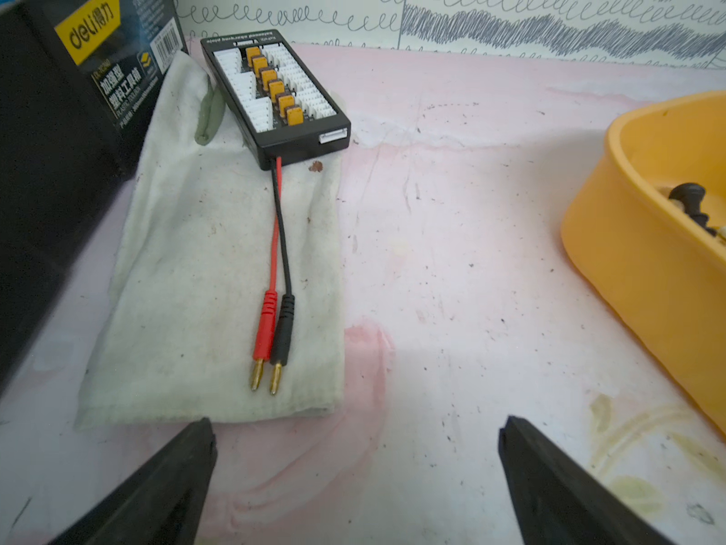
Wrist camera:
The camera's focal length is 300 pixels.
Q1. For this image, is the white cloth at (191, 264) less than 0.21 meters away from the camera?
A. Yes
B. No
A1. A

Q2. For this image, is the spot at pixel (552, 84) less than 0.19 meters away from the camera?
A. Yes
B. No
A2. B

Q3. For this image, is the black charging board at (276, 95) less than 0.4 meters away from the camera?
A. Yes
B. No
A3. A

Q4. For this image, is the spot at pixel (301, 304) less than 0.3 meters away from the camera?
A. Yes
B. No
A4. A

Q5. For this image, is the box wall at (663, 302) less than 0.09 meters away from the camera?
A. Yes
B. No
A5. B

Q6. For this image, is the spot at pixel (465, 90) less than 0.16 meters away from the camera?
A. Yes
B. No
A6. B

